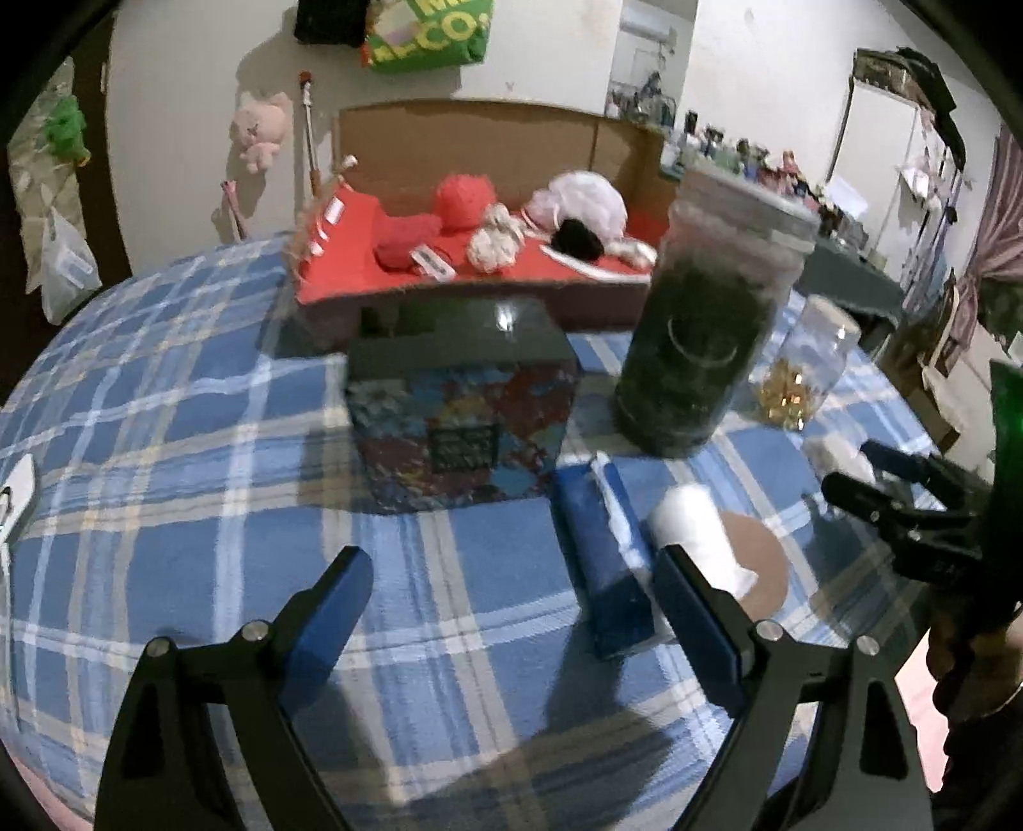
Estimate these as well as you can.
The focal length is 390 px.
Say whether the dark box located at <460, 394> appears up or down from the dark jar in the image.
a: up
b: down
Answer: b: down
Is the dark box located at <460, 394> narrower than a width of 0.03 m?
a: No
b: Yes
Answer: a: No
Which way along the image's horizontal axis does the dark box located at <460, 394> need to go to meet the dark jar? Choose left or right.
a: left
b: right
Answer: b: right
